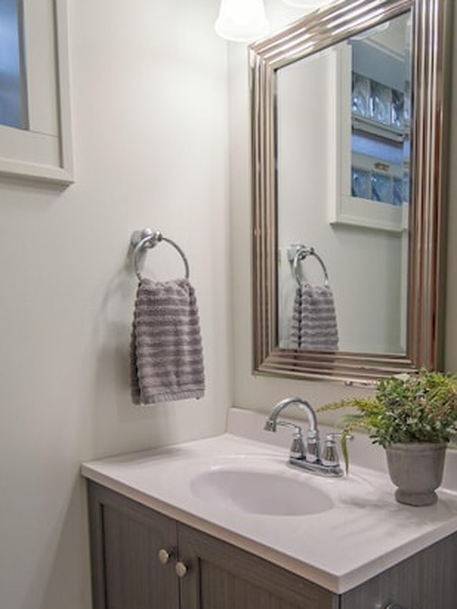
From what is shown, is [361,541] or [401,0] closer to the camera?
[361,541]

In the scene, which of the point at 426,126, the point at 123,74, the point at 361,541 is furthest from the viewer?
the point at 123,74

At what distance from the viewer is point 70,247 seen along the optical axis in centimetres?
142

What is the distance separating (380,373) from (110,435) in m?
0.70

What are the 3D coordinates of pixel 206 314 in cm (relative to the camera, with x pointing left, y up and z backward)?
(6, -4, -168)

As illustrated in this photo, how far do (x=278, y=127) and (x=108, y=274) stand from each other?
597 millimetres

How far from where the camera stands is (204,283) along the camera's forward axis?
168 cm

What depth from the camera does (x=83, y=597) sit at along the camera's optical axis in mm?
1372

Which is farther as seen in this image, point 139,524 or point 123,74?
point 123,74

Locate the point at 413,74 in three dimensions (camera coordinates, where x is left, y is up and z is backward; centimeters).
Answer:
(-39, 46, -129)

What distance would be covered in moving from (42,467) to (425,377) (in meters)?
0.89

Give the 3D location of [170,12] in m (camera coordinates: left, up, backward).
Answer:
(0.15, 0.73, -1.67)

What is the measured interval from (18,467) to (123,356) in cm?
38

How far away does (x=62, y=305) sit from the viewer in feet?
4.60

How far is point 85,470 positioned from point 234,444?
17.1 inches

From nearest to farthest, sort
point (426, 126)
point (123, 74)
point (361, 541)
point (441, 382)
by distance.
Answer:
point (361, 541), point (441, 382), point (426, 126), point (123, 74)

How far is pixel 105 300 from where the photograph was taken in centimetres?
147

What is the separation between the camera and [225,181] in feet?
5.77

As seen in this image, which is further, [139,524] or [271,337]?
[271,337]

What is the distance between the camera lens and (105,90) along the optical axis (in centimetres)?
152

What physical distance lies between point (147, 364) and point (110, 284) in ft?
0.74

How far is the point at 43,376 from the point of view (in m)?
1.36

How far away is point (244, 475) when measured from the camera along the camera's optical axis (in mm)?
1382
